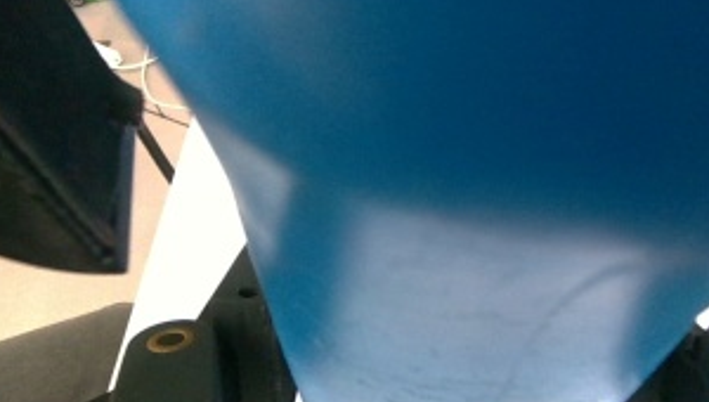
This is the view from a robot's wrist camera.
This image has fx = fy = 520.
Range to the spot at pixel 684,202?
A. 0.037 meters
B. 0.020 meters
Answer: A
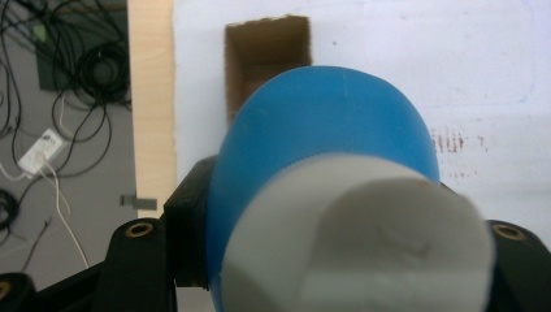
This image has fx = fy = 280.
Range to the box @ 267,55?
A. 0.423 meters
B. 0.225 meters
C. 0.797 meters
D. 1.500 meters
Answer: A
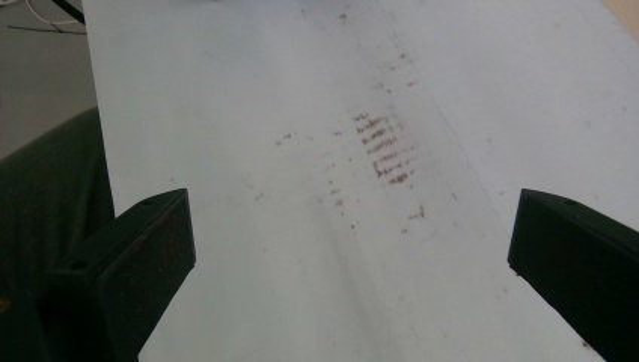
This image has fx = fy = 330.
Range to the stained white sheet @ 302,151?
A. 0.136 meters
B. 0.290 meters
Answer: B
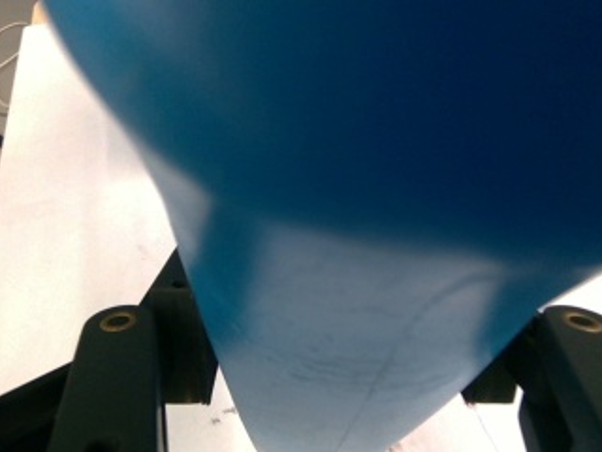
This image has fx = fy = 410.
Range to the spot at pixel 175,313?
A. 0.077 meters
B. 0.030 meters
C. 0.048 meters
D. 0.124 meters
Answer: A
